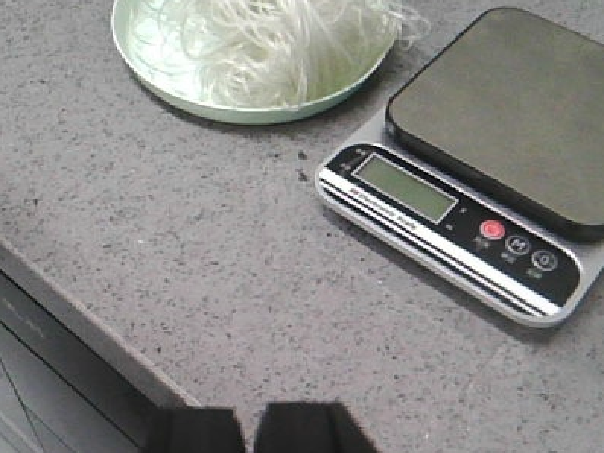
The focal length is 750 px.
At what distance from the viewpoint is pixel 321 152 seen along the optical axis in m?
0.453

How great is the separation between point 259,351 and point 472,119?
0.178 metres

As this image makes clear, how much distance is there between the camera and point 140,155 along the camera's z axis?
44.0cm

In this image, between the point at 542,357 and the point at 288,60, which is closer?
the point at 542,357

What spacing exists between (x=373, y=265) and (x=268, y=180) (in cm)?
8.1

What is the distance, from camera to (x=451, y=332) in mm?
381

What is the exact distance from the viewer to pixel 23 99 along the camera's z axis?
0.462 metres

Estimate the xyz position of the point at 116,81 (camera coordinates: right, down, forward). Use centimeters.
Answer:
(-12.0, -9.4, 48.0)

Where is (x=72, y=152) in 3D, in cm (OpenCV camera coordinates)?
(-13.6, -4.4, 43.7)

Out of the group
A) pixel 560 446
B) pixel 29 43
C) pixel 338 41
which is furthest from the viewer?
pixel 29 43

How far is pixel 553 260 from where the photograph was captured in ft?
1.270

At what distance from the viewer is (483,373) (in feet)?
1.205

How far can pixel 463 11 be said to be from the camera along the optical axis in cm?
55.3

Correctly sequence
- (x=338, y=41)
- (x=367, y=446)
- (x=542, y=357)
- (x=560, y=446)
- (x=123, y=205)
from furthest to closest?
(x=338, y=41) → (x=123, y=205) → (x=542, y=357) → (x=560, y=446) → (x=367, y=446)

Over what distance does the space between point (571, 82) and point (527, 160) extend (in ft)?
0.237

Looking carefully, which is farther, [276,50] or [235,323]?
[276,50]

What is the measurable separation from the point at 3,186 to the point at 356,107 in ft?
0.720

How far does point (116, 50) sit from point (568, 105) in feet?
0.927

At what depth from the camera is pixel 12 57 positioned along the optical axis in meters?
0.487

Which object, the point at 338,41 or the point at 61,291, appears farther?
the point at 338,41

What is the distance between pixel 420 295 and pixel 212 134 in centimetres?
16.0

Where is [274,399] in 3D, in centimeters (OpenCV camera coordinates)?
(-1.3, 8.1, 35.0)

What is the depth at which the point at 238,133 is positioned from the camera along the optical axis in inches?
18.04
